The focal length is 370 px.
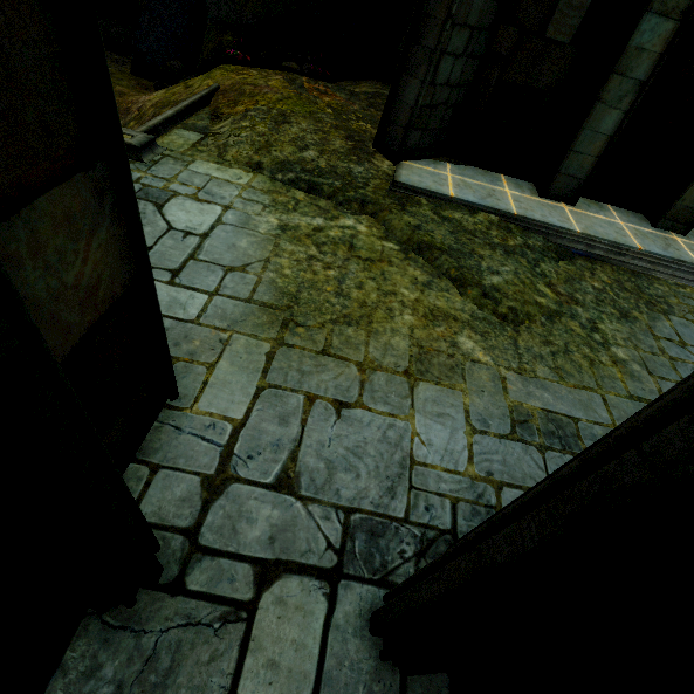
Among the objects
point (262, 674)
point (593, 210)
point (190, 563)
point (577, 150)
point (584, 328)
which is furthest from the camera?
point (593, 210)

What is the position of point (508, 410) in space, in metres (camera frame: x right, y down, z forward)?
(1.60, 0.62, 3.68)

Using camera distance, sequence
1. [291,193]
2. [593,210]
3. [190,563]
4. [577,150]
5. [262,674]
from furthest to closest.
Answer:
1. [593,210]
2. [577,150]
3. [291,193]
4. [190,563]
5. [262,674]

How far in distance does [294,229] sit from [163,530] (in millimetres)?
3913

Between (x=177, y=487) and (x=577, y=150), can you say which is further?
(x=577, y=150)

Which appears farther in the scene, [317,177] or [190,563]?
[317,177]

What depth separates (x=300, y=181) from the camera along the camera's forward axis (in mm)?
5978

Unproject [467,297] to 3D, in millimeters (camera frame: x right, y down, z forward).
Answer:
(1552, -632, 4830)

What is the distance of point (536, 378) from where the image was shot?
408cm

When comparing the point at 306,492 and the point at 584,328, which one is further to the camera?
the point at 584,328

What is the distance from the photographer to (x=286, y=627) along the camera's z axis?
85.3 inches

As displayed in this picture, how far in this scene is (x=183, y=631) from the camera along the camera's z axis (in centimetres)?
206

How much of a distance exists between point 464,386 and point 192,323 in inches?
108

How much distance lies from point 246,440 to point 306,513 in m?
0.72

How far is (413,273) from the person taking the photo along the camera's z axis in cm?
500

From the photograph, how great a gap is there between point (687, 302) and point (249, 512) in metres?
7.32

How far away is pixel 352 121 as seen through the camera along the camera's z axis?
7584mm

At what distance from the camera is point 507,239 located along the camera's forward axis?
6033 mm

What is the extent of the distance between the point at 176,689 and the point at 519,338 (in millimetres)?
4354

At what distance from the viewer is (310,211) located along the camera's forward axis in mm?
5541

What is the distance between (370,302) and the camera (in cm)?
438

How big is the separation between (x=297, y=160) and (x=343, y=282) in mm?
3000

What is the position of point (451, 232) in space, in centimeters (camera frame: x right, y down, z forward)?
(159, -175, 575)
